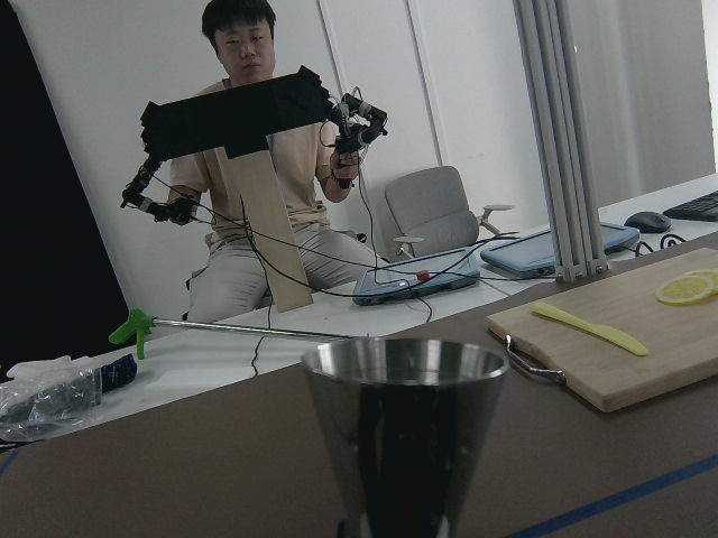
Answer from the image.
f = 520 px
- estimated 3D distance, the surface at [629, 337] to the surface at [181, 63]: 2.31 metres
- farther from viewpoint the surface at [629, 337] vs the surface at [497, 474]: The surface at [629, 337]
- depth to the surface at [462, 203]: 2.65 metres
- d(the surface at [497, 474], the surface at [319, 279]): 1.22 metres
- the surface at [167, 117] z distance from camera: 1.17 metres
- more distant: the surface at [319, 279] or the surface at [85, 183]: The surface at [85, 183]
- the surface at [181, 63] depth (from camera): 2.31 metres
